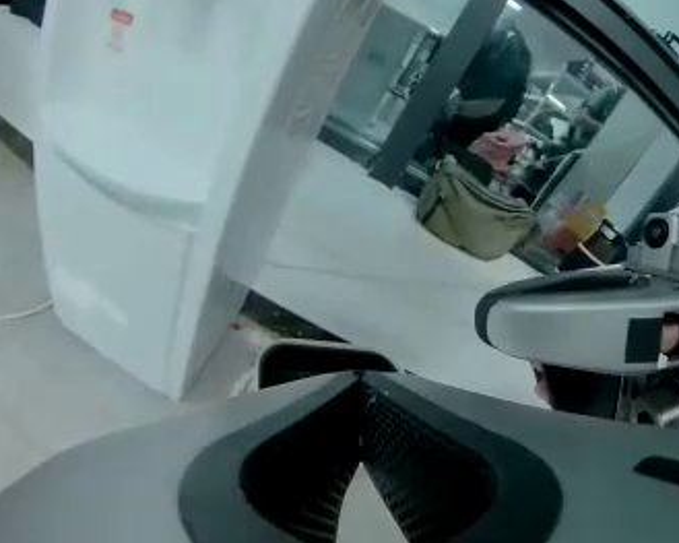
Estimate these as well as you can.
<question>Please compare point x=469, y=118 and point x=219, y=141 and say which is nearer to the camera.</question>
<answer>point x=219, y=141</answer>
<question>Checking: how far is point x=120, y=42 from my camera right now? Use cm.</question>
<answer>22.6 centimeters</answer>
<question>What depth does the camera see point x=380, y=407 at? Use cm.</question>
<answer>9.9 centimeters</answer>
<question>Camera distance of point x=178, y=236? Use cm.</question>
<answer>30.7 centimeters</answer>
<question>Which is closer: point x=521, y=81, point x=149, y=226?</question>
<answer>point x=149, y=226</answer>
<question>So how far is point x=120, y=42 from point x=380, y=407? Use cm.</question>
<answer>38.0 centimeters</answer>
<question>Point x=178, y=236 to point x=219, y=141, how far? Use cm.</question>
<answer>11.1 centimeters</answer>
